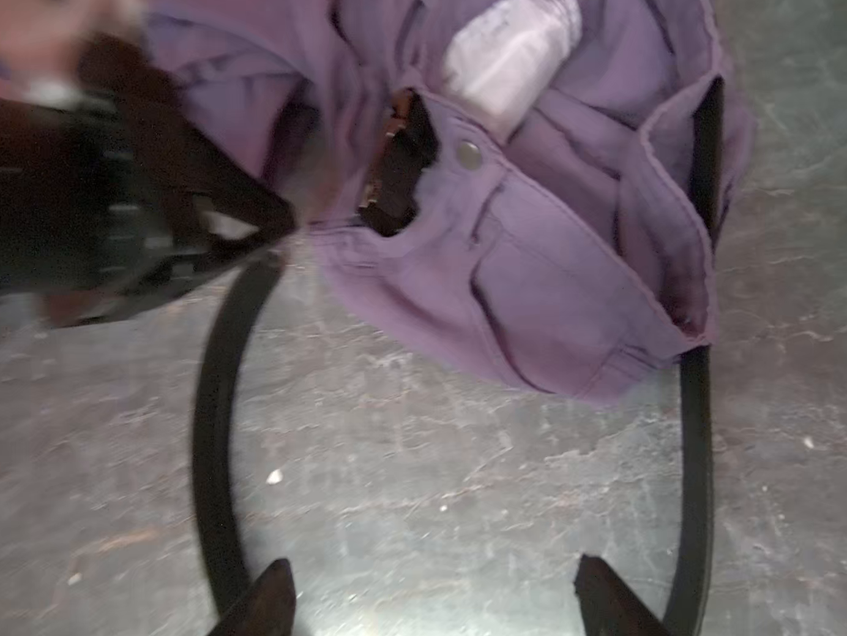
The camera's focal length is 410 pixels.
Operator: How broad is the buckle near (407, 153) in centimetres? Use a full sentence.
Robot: For the buckle near (407, 153), the width is 3.2 centimeters.
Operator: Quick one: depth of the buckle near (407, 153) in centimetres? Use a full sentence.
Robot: The camera sees the buckle near (407, 153) at a depth of 27.3 centimeters.
